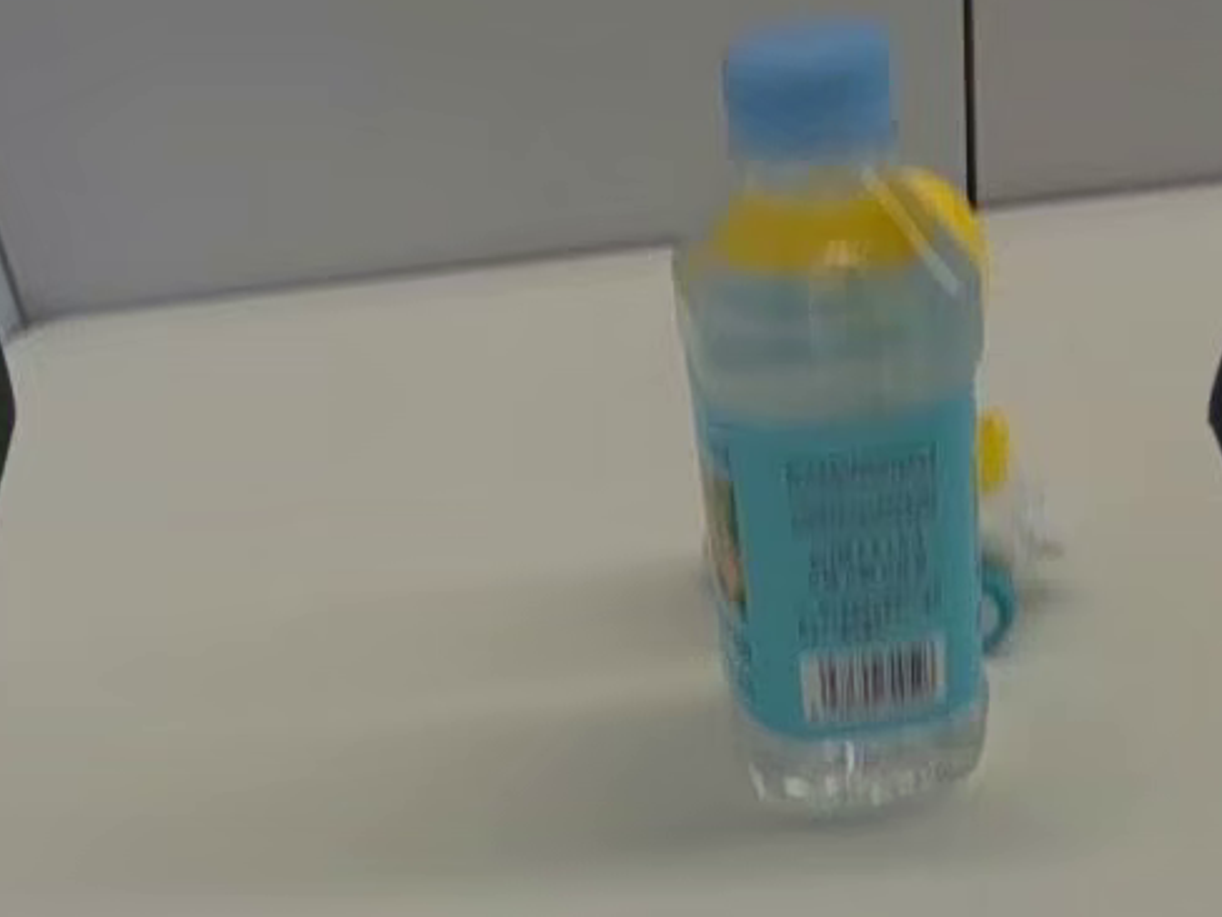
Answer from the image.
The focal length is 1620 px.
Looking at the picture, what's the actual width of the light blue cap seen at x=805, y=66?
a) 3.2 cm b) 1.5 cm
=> a
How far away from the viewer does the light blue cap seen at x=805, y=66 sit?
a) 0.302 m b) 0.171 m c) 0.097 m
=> a
